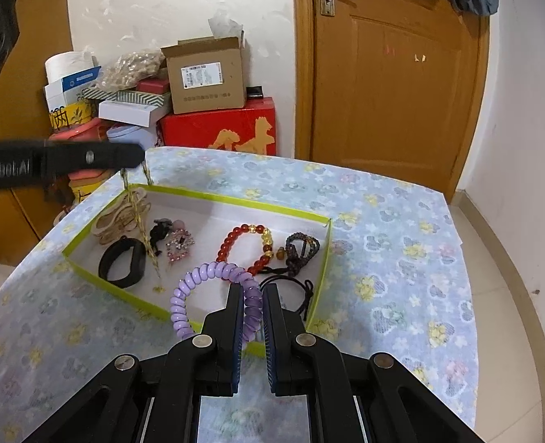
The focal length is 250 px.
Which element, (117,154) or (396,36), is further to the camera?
(396,36)

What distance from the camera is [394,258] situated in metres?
0.260

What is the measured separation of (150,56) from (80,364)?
0.791 metres

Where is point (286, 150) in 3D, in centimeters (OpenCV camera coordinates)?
(6.2, -30.1, 104.2)

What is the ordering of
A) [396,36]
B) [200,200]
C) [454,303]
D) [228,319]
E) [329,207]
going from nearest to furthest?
[228,319], [454,303], [200,200], [329,207], [396,36]

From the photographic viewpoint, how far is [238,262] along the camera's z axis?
0.255 metres

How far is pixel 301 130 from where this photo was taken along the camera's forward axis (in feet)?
3.181

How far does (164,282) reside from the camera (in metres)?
0.233

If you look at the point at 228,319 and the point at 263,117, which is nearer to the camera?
the point at 228,319

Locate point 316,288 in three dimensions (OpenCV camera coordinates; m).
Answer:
(0.040, 0.059, 0.217)

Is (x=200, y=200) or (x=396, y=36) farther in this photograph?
(x=396, y=36)

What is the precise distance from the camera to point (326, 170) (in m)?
0.401

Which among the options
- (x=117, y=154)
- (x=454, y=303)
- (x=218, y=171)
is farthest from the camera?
(x=218, y=171)

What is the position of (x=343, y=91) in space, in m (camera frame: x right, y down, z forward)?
(0.278, -0.489, 0.840)

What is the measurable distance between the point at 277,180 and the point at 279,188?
0.020m

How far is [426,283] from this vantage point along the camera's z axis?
0.756 ft

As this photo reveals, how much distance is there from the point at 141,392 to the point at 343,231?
0.270 meters

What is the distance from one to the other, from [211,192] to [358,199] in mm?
211

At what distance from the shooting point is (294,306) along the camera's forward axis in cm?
21.5

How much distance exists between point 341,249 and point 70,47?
127.7 centimetres

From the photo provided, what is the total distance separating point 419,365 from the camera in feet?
0.542

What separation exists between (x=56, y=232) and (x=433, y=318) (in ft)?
1.685

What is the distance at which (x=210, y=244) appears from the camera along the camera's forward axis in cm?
27.5
